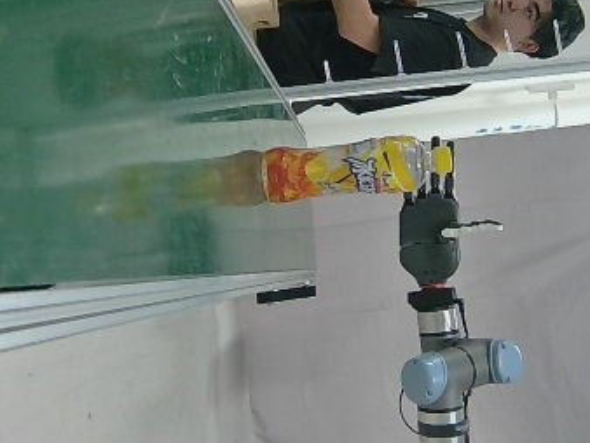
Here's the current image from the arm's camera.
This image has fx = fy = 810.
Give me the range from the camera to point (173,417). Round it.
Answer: Approx. 122 cm
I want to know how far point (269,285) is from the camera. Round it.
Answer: Approx. 93 cm
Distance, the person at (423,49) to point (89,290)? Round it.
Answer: Approx. 188 cm
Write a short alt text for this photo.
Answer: A sideways view of a robot arm with a dark hand reaching for a drink bottle on a shiny green surface.
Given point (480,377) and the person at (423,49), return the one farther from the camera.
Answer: The person at (423,49)
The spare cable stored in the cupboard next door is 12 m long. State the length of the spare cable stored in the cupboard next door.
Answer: The spare cable is 12 m long.
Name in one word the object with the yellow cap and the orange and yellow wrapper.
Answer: Bottle
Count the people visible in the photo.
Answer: One person
